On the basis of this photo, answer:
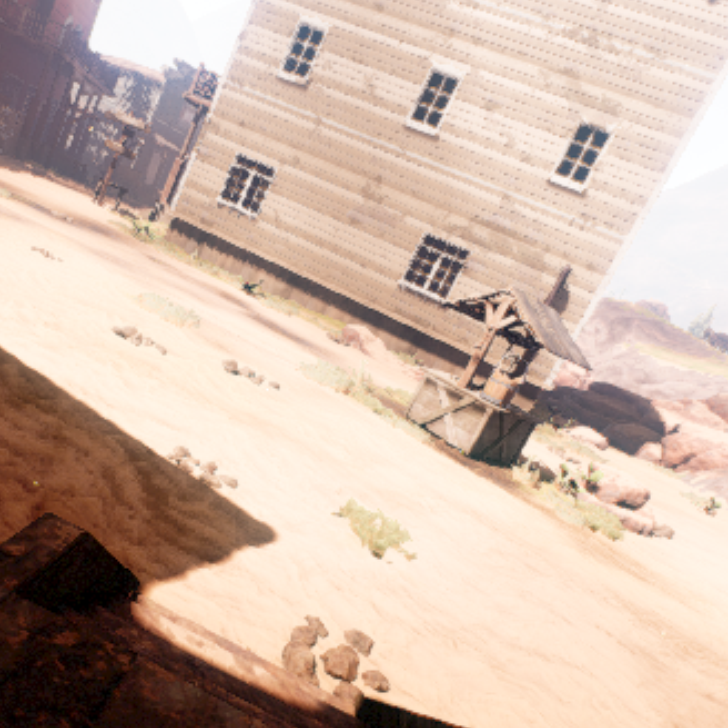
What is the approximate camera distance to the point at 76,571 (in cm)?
172

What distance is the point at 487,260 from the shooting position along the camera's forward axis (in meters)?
19.9

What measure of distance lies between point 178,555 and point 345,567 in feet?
4.21

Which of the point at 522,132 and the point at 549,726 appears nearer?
the point at 549,726

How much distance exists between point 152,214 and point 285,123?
7780mm

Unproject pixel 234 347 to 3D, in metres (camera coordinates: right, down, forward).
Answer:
(-1.83, -0.21, 9.74)

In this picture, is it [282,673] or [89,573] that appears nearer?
[89,573]

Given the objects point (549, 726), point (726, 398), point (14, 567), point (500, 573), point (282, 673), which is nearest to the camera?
point (14, 567)

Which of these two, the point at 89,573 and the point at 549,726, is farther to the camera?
the point at 549,726

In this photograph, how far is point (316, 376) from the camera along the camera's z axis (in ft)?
33.2

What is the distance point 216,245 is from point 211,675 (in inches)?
796

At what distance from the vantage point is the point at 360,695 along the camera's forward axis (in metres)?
2.87

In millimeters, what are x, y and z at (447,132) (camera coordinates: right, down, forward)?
(2023, -6054, 19949)

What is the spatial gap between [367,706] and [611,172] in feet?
61.0

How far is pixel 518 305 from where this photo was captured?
10.8 m

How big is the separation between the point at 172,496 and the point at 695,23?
19.2 metres

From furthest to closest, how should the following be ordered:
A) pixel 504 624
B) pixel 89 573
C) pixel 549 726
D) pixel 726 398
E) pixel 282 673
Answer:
pixel 726 398
pixel 504 624
pixel 549 726
pixel 282 673
pixel 89 573

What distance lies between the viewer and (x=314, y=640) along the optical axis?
3.28m

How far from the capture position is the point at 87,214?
19748 mm

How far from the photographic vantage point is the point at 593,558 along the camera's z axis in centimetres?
786

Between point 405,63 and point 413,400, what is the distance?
12.4m

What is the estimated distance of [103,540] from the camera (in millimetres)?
3257

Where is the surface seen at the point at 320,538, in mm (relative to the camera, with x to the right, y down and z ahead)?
(-301, 1163, 4653)
